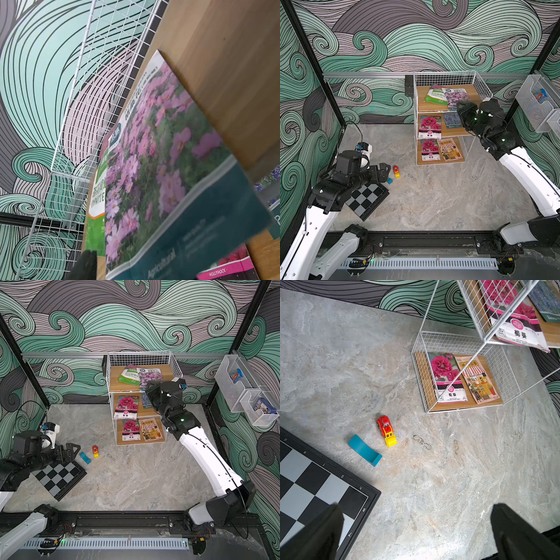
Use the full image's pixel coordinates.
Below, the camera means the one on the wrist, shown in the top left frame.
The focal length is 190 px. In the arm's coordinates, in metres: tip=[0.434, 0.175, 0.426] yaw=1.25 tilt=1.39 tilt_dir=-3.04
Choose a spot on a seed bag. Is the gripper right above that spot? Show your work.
Seed bag: at (157, 174)
Going straight down, the gripper lands at: (136, 259)
Error right in the picture ≈ 0.019 m
Error up in the picture ≈ 0.038 m
Picture right, in the arm's axes = (cos(yaw), sin(yaw)) = (cos(1.25), sin(1.25)) = (0.315, 0.949)
Picture up, in the arm's axes = (-sin(yaw), cos(yaw)) = (-0.949, 0.315)
Move = error right × picture right + error up × picture up = 0.019 × (0.315, 0.949) + 0.038 × (-0.949, 0.315) = (-0.030, 0.030) m
Goal = tip + move = (0.434, 0.175) + (-0.030, 0.030) = (0.404, 0.205) m
Length of the move = √((-0.030)² + 0.030²) = 0.042 m
Lined up (within 0.02 m)? 0.042 ≥ 0.02, so no
